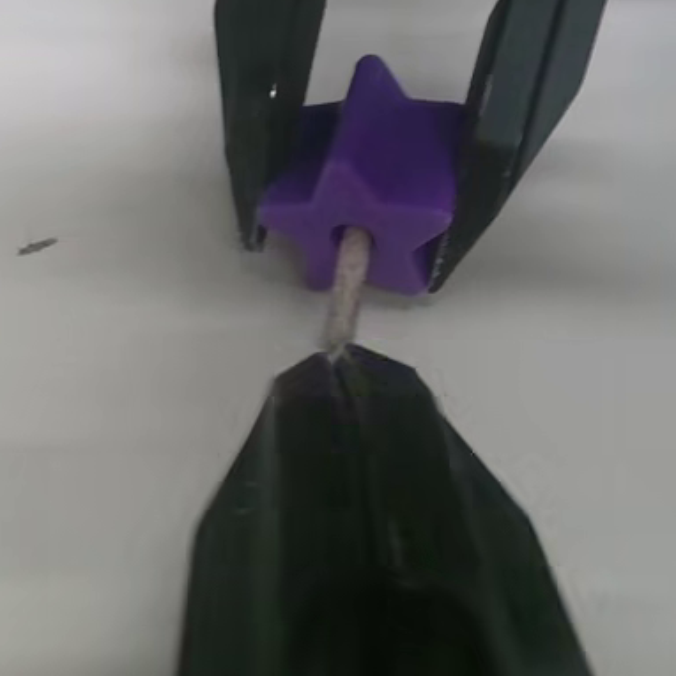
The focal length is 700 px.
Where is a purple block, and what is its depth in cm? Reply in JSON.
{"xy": [365, 188], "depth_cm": 10.5}
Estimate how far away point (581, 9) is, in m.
0.10
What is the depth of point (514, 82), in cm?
10.4
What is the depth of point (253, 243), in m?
0.13
